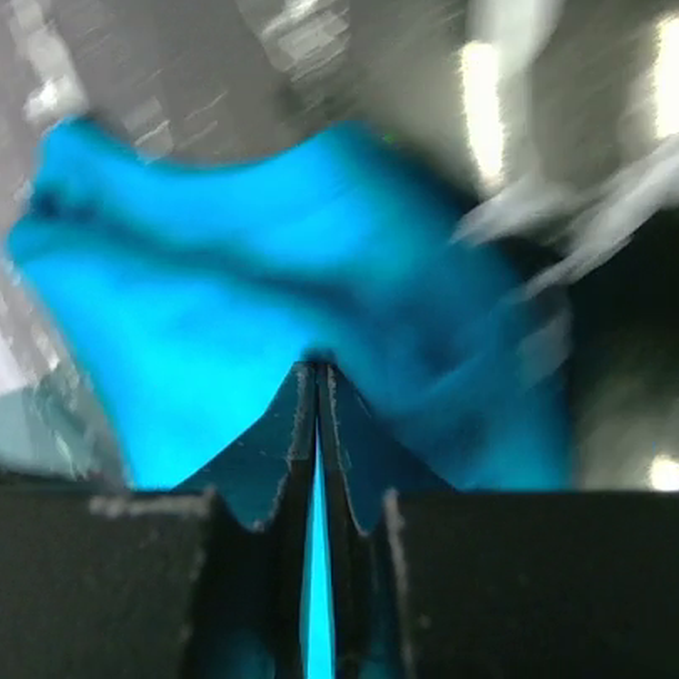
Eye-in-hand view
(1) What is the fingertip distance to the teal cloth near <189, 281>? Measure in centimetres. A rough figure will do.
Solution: 6 cm
